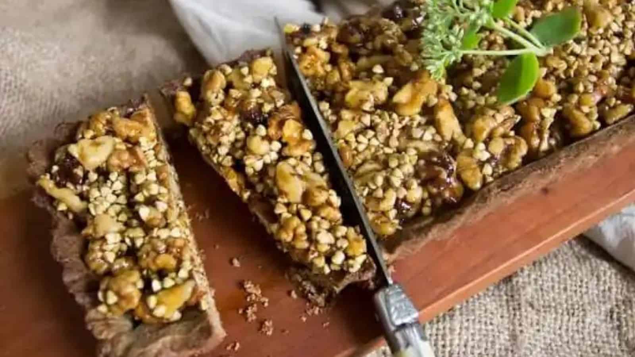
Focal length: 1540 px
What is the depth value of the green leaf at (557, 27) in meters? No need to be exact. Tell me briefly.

Roughly 0.79 metres.

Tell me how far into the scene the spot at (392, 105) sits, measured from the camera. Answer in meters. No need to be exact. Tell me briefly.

0.79 metres or so.

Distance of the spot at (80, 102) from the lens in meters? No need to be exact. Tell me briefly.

Estimated at 0.90 metres.

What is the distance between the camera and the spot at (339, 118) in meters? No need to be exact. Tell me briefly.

Depth: 0.78 metres.

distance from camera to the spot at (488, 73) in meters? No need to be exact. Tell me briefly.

Somewhere near 0.81 metres.

